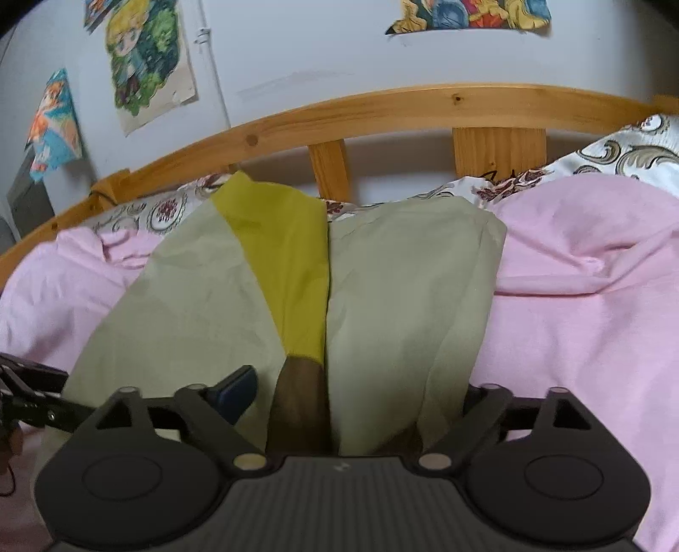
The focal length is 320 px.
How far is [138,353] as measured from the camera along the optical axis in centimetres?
15.4

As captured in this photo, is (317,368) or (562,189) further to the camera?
(562,189)

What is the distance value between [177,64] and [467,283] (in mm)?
611

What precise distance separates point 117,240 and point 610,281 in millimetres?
543

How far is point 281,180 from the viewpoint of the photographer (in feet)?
1.435

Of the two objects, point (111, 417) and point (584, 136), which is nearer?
point (111, 417)

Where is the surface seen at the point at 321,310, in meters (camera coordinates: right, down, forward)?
(-0.013, 0.008, 0.170)

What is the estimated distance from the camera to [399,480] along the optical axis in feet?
0.168

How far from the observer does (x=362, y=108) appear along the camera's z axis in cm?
32.6

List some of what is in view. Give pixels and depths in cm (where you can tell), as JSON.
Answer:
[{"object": "pink bedcover", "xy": [594, 306], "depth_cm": 14.5}, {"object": "garment", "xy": [403, 297]}, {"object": "wooden bed rail", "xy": [382, 111], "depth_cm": 32.1}, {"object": "yellow panel", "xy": [284, 272], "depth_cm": 19.4}]

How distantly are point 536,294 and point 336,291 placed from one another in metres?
0.127

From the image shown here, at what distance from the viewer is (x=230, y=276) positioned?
20.0cm

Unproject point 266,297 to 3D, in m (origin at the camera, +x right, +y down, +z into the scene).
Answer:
(-0.047, 0.001, 0.186)

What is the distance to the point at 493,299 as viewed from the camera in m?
0.181

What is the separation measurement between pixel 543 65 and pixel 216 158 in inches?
19.34

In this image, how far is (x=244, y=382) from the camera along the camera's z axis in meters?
0.116

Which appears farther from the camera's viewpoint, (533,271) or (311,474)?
(533,271)

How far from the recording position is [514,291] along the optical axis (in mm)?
180
